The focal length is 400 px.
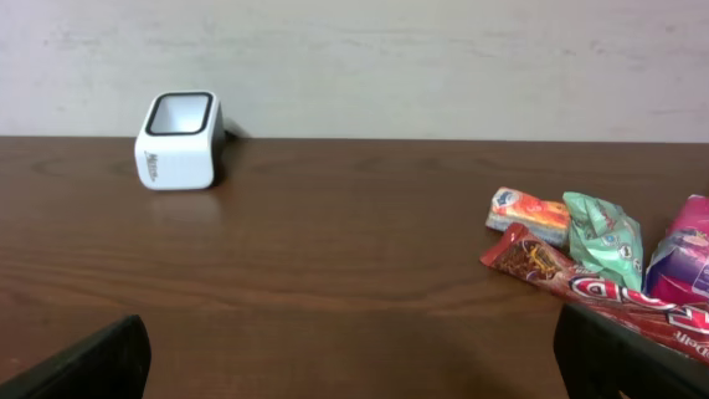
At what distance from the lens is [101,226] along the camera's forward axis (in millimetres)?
419

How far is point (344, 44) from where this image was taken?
1.805ft

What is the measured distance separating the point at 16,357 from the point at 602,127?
2.413 feet

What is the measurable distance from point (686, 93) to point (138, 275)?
29.27 inches

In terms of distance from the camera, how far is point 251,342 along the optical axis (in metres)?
0.295

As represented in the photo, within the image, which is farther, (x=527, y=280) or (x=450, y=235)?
(x=450, y=235)

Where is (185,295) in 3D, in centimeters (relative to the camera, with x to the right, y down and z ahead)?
(-14.3, 8.1, 33.5)

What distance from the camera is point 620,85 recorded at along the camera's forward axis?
581mm

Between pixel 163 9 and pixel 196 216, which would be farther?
pixel 163 9

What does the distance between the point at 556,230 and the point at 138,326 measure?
37.6cm

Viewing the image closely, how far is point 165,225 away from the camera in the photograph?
0.422 m

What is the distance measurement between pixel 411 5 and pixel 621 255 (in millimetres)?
383

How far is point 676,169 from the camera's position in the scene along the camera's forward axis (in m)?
0.543

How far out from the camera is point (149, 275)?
14.01 inches

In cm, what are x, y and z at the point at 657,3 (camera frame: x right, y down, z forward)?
(39.3, -25.5, 52.9)

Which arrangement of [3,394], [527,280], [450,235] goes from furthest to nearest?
[450,235], [527,280], [3,394]

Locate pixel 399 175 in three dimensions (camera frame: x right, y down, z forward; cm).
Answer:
(5.7, -3.0, 52.1)

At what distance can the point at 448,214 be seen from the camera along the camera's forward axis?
444 millimetres

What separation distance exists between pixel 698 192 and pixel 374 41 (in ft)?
1.450

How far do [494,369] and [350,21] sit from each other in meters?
0.449

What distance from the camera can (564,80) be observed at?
0.578 m

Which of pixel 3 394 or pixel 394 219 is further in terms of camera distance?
pixel 394 219

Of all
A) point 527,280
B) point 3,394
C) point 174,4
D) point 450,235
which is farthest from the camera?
point 174,4
